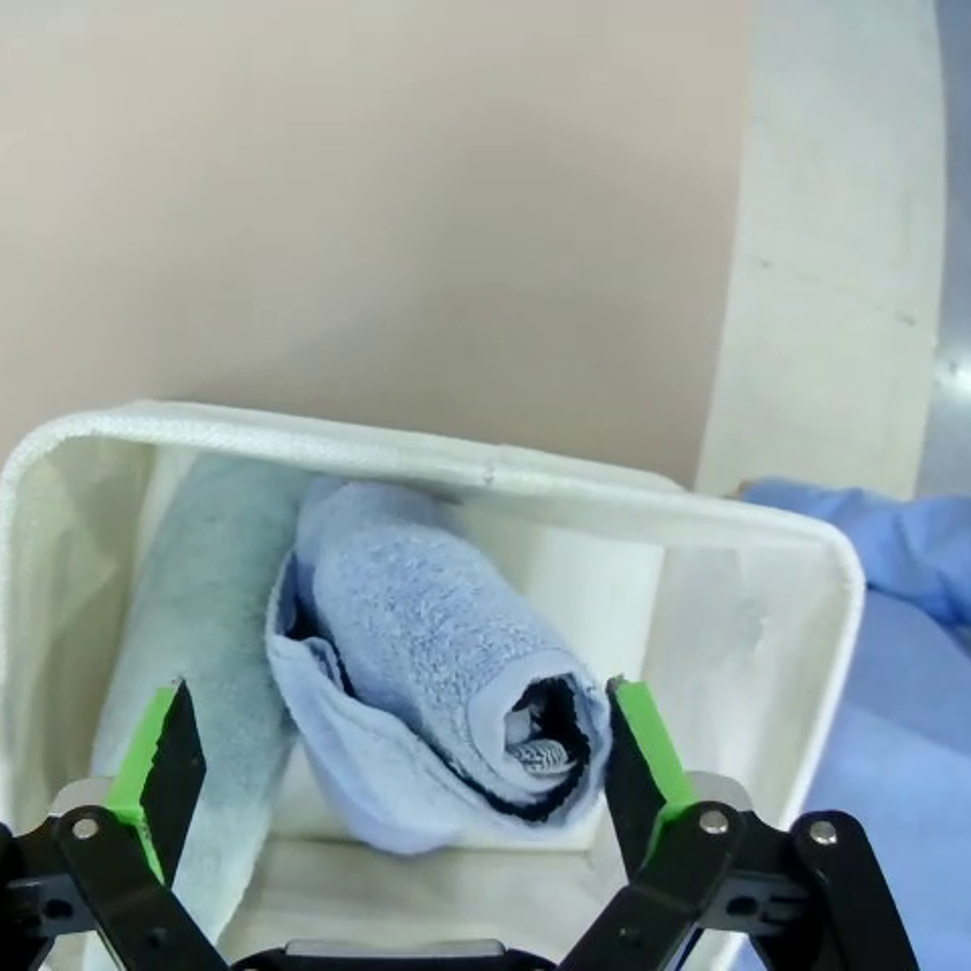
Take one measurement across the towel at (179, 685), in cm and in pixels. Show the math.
Actual size ~ 6.5 cm
Edges: (116, 668), (284, 713)
Apparent size = sqrt((284 - 116)**2 + (713 - 668)**2) = 174 px
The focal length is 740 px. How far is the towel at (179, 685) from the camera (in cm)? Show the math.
Depth = focal length * actual size / apparent size = 740 * 6.5 / 174 = 27.6 cm
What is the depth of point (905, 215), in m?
1.204
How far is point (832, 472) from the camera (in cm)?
125.9
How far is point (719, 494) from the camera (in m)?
1.240
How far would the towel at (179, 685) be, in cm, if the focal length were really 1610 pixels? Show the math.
Depth = focal length * actual size / apparent size = 1610 * 6.5 / 174 = 60.1 cm
